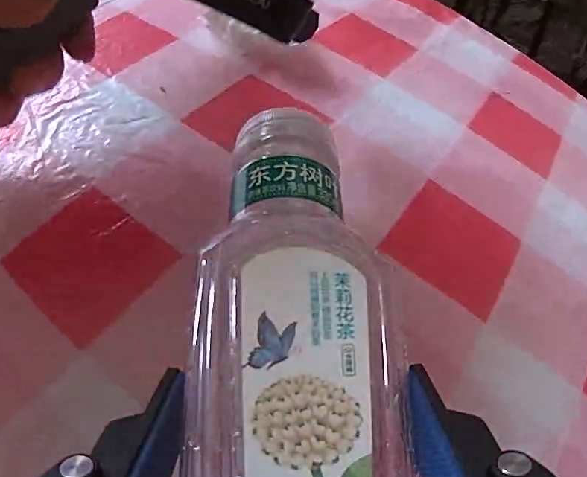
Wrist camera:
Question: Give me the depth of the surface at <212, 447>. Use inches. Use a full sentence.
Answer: Relative to the camera, the surface at <212, 447> sits at a depth of 3.6 in.

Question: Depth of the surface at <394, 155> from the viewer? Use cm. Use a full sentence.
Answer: The surface at <394, 155> sits 22.4 cm from the camera.

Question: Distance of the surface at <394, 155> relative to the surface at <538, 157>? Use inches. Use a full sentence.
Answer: The surface at <538, 157> and the surface at <394, 155> are 3.9 in apart.

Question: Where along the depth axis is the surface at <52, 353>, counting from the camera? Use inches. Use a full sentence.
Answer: Looking through the camera, the surface at <52, 353> is about 5.7 in away.

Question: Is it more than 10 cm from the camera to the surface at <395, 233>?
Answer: yes

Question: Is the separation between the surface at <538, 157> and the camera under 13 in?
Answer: yes

